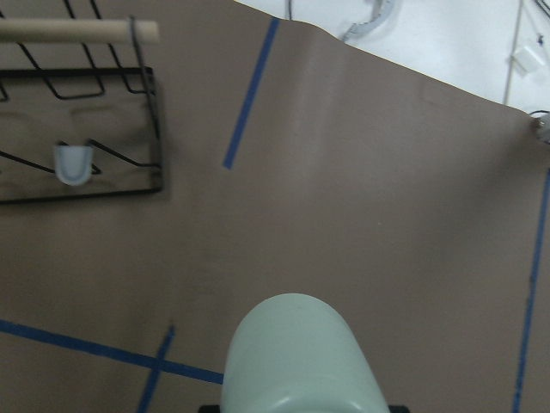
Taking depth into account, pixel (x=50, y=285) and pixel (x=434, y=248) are 41.4 centimeters apart.
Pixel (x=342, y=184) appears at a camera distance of 45.9 centimeters.
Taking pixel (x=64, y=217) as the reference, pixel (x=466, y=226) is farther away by 13.0 centimeters.
